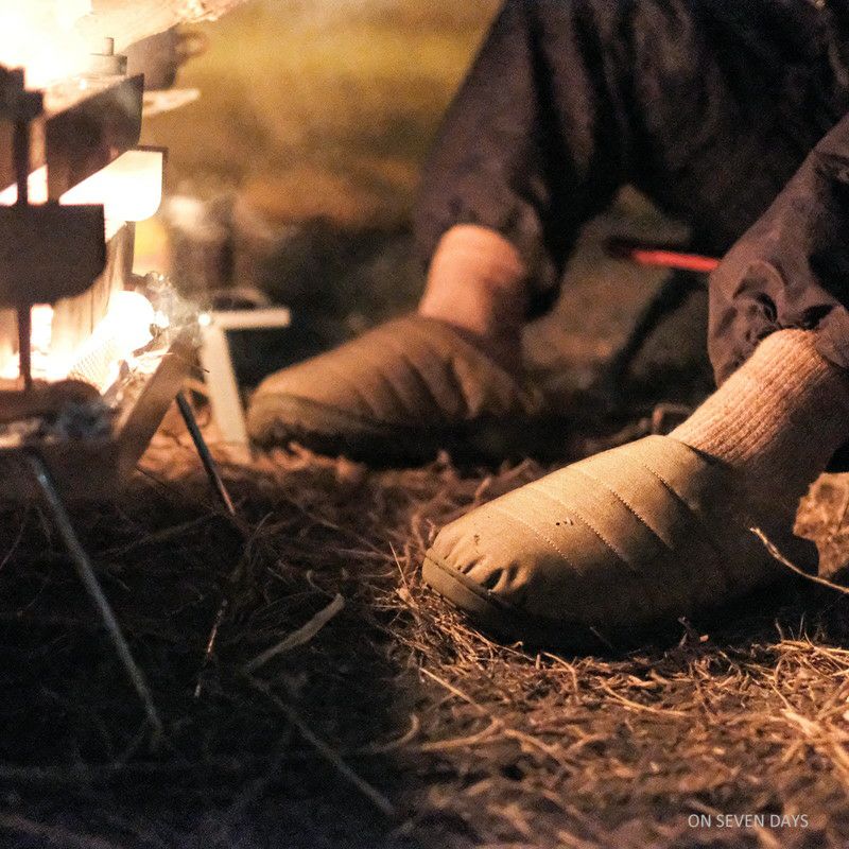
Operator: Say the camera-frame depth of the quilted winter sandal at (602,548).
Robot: 131.1 cm
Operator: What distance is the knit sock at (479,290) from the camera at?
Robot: 169.0 cm
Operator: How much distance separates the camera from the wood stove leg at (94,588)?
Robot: 118.9 cm
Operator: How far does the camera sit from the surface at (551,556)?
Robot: 130.0 cm
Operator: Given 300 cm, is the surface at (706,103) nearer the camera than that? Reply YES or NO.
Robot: YES
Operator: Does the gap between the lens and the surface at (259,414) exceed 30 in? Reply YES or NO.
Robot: YES
